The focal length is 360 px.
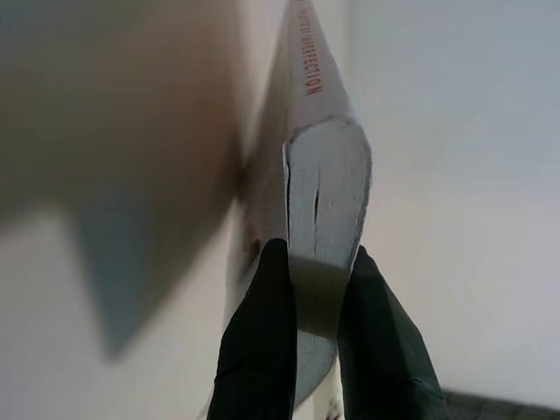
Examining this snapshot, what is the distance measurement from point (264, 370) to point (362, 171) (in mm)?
38

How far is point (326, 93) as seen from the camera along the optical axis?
71 millimetres

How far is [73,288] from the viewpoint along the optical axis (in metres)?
0.086

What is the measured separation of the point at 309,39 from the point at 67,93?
67mm

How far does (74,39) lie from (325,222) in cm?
6.8

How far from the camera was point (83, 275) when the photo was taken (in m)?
0.088

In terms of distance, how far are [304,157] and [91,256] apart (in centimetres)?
6.1

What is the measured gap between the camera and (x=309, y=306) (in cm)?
7.8

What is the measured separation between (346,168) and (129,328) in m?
0.079

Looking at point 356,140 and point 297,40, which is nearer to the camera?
point 356,140

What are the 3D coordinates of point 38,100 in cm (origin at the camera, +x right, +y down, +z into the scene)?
(-5.0, -2.2, 7.2)

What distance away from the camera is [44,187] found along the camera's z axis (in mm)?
76

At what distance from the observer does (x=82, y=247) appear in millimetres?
87

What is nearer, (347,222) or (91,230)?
(347,222)

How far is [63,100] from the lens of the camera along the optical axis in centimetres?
7.8

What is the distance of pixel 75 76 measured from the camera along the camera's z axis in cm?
8.0

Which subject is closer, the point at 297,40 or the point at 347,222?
the point at 347,222

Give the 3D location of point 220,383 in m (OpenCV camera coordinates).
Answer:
(-0.011, 0.030, 0.061)

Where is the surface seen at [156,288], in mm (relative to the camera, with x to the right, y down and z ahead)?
(-38, 24, 108)

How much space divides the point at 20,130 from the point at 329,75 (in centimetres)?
6.5

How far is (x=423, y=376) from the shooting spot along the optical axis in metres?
0.061
